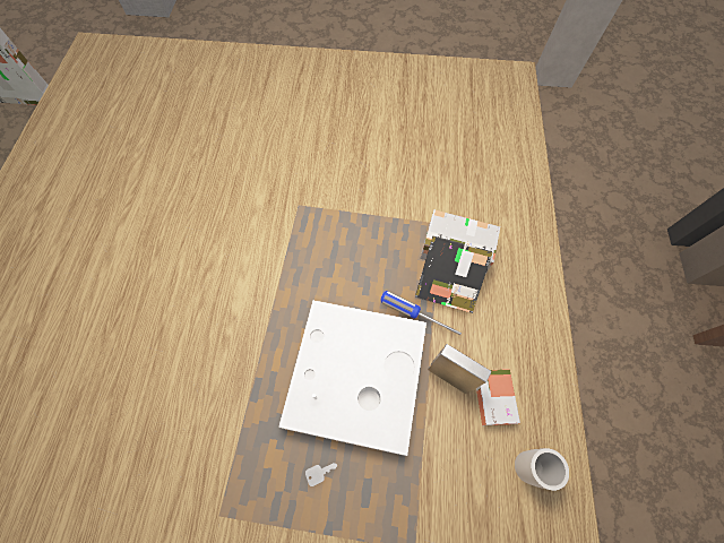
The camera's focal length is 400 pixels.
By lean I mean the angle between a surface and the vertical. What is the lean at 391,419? 90°
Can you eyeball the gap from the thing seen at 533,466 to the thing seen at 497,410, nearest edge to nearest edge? 34 millimeters
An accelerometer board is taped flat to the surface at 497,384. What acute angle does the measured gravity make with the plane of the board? 90°
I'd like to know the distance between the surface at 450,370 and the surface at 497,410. 94 millimeters
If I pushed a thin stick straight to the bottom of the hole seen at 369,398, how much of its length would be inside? 28 millimeters
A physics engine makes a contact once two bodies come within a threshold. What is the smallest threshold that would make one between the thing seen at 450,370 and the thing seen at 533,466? 100 millimeters
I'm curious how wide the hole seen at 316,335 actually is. 21 millimeters
